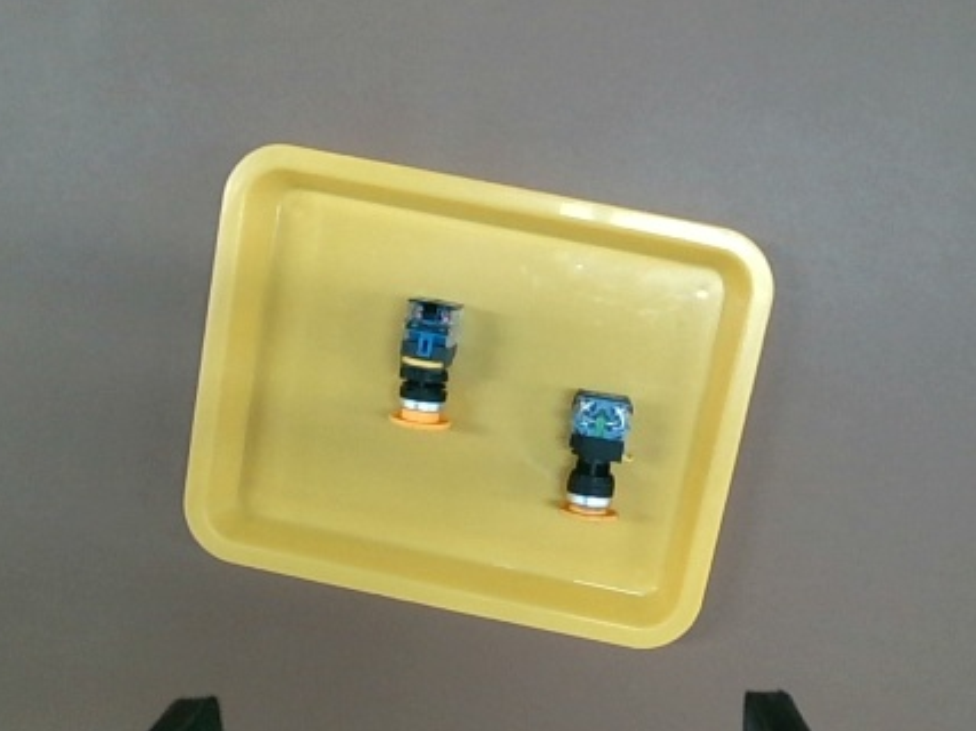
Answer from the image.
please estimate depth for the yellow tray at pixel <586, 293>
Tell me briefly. The camera is separated from the yellow tray at pixel <586, 293> by 21.6 inches.
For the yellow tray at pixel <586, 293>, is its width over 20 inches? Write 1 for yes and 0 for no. 0
